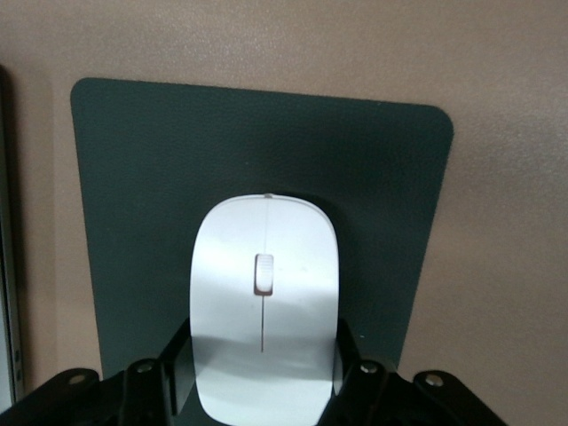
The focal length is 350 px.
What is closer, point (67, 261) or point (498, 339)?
point (498, 339)

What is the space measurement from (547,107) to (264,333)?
13.9 cm

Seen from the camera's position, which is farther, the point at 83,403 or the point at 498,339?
the point at 498,339

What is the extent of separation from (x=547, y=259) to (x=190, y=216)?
0.513 feet

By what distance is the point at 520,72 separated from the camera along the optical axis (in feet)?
0.409

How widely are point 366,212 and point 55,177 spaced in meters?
0.149

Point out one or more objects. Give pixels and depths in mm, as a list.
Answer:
- white mouse [263,294]: 137 mm

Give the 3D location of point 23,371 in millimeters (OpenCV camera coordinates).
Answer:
(-160, 94, 208)

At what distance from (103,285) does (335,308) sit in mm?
124

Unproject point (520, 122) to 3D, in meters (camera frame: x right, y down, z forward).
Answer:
(0.089, -0.036, 0.130)

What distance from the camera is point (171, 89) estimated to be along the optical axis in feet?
0.470

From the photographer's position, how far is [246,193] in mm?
152

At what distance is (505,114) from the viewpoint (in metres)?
0.130

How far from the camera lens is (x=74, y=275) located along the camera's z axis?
18.2 cm

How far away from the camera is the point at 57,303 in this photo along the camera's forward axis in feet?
0.624

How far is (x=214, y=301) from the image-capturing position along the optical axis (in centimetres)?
14.0

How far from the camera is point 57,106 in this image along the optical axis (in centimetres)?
15.5

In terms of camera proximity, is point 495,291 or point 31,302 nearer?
point 495,291
